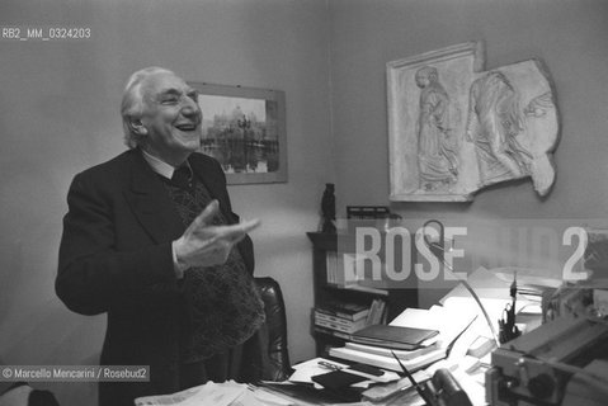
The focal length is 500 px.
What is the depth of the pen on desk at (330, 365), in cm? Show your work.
Endpoints: (318, 361), (340, 369)
True size ≈ 6.8 cm
Size in pixels = √((340 − 318)² + (369 − 361)²) = 23 px
Distance from the camera = focal length × true size / size in pixels = 500 × 6.8 / 23 = 147.8 cm
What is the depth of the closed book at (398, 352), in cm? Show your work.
Endpoints: (346, 347), (439, 348)
True size ≈ 26.0 cm
Size in pixels = √((439 − 346)² + (348 − 347)²) = 93 px
Distance from the camera = focal length × true size / size in pixels = 500 × 26.0 / 93 = 139.8 cm
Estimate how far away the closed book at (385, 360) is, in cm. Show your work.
Endpoints: (329, 355), (443, 358)
True size ≈ 31.7 cm
Size in pixels = √((443 − 329)² + (358 − 355)²) = 114 px
Distance from the camera = focal length × true size / size in pixels = 500 × 31.7 / 114 = 139.0 cm
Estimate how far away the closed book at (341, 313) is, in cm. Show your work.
Endpoints: (314, 306), (367, 314)
True size ≈ 32.2 cm
Size in pixels = √((367 − 314)² + (314 − 306)²) = 54 px
Distance from the camera = focal length × true size / size in pixels = 500 × 32.2 / 54 = 298.1 cm
